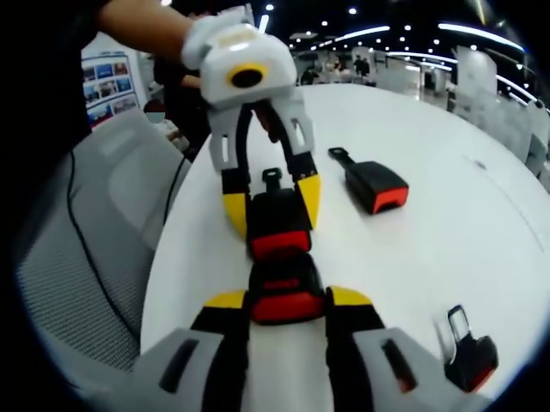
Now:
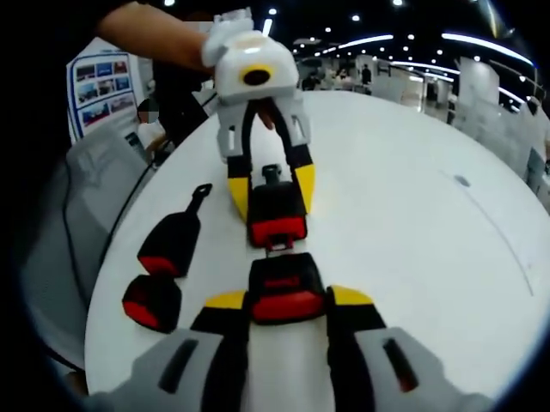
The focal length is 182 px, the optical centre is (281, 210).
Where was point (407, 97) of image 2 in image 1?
[407, 87]
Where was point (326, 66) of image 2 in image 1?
[322, 59]
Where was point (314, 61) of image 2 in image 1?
[311, 55]
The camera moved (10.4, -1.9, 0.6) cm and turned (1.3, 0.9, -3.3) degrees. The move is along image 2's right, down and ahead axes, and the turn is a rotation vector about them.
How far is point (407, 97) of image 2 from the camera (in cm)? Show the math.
Match in image 1: (407, 87)
Lens distortion: too large to triangulate
Estimated depth: about 343.5 cm
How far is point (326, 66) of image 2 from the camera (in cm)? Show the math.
Match in image 1: (322, 59)
Lens distortion: too large to triangulate
Estimated depth: about 427.5 cm
